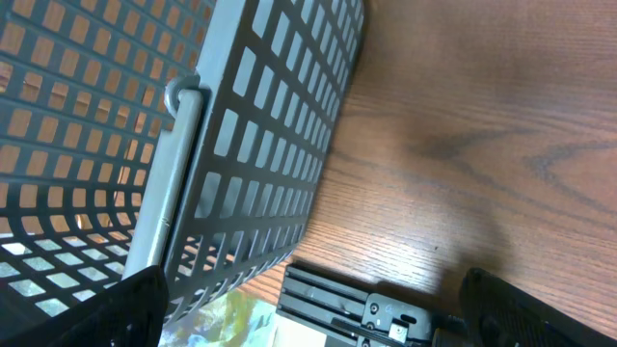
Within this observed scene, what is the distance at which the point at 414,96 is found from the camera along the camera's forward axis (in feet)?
1.214

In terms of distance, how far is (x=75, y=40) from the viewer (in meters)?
0.269

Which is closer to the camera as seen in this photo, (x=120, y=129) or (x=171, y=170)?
(x=171, y=170)

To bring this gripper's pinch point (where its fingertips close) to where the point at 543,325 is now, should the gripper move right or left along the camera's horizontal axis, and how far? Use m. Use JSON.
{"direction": "right", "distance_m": 0.048}

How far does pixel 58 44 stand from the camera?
25.7cm

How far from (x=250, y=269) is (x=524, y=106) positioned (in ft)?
1.050

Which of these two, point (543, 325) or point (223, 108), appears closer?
point (543, 325)

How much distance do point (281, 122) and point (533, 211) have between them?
270 mm

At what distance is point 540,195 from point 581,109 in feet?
0.309

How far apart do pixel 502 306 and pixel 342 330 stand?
0.299 m

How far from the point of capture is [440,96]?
359 mm

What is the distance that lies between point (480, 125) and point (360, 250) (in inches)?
7.60

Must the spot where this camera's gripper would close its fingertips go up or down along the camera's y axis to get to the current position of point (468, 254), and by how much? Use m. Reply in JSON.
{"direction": "down", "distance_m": 0.051}

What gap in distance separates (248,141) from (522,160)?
11.41 inches

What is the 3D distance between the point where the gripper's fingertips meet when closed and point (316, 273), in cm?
29.6

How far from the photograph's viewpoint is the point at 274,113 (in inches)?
8.16

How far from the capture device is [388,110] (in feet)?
1.241

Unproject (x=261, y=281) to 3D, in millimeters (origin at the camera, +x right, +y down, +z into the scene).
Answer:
(-63, 139, 405)

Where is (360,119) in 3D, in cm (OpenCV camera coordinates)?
(6.2, -6.9, 39.0)

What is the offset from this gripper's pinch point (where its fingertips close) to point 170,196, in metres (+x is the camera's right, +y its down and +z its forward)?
(-0.057, -0.025, 0.034)

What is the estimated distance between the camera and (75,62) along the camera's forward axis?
27.4 centimetres

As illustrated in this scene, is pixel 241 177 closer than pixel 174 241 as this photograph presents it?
No

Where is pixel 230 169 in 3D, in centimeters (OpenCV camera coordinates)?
(-4.3, -0.3, 17.0)

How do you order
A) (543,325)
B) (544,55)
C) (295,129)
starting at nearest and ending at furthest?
(543,325)
(295,129)
(544,55)

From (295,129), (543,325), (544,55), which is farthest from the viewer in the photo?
(544,55)

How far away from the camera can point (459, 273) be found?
328mm

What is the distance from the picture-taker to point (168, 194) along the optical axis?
0.424 ft
